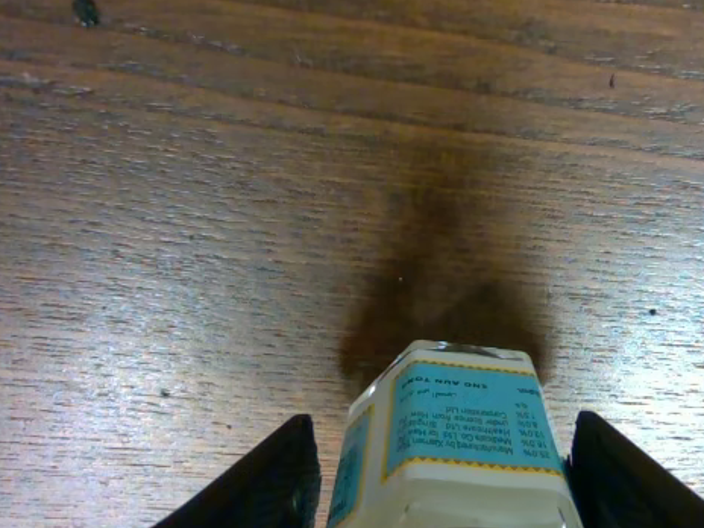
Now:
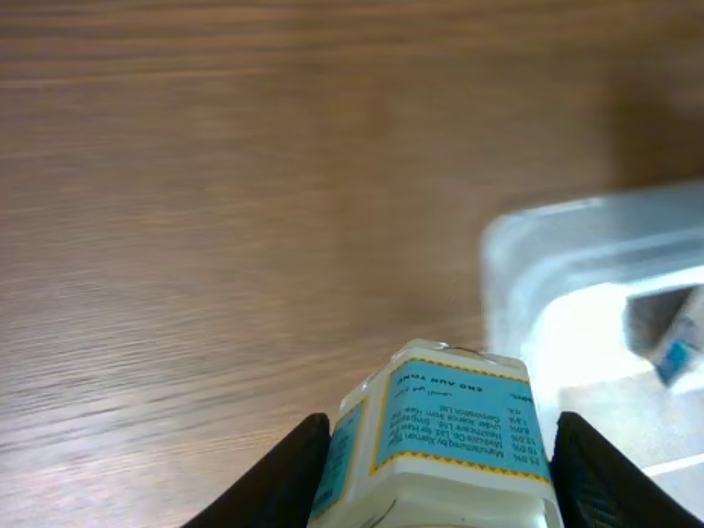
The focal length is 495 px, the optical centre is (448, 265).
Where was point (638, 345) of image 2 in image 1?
out of view
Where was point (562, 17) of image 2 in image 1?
out of view
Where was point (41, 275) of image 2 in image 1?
[248, 445]
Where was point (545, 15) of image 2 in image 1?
out of view
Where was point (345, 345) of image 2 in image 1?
out of view
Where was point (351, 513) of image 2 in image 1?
on the gripper
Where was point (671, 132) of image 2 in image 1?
out of view
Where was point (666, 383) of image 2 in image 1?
out of view
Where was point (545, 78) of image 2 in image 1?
out of view
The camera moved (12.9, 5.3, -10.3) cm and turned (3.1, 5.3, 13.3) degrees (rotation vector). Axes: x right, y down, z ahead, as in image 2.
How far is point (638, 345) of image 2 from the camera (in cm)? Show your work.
In image 1: out of view, so can't triangulate
Depth ≈ 29.0 cm
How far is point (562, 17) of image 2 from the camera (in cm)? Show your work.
In image 1: out of view, so can't triangulate
Depth ≈ 21.0 cm
